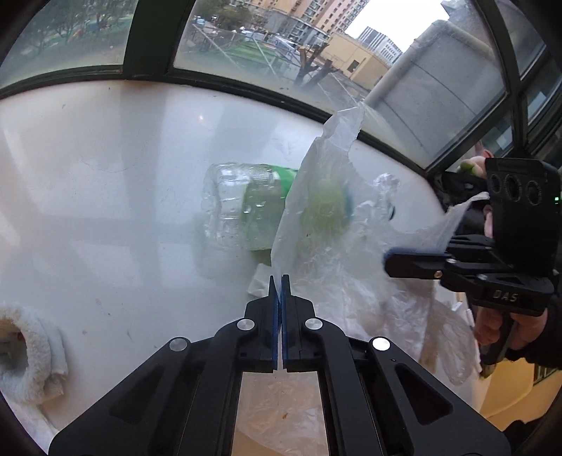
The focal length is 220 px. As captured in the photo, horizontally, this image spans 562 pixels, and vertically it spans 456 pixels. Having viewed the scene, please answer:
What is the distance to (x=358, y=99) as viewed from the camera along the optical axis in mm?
353

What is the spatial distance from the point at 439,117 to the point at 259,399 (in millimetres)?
670

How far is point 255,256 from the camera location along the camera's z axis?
173mm

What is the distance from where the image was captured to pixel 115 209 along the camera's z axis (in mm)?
132

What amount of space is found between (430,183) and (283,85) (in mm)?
615

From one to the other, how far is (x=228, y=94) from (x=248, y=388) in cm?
36.2

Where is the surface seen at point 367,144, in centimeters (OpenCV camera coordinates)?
(20.4, -19.2, 43.9)

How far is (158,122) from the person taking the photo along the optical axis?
0.634ft

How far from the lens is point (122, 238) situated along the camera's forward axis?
127 mm

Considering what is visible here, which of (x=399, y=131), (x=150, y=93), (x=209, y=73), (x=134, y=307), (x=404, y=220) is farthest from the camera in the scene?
(x=399, y=131)

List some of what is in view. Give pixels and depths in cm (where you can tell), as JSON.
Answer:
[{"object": "rolled white towel", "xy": [25, 347]}, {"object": "white sill", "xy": [105, 175], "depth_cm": 13.8}]

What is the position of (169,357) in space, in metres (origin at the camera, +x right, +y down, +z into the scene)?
(-0.037, 0.044, 0.056)

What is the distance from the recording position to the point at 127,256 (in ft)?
0.405

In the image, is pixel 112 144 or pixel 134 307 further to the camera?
pixel 112 144

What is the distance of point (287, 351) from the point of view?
6.8cm

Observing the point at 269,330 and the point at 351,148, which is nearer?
the point at 269,330

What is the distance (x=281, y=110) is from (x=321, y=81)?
0.311 feet

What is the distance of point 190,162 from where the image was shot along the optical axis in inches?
7.44
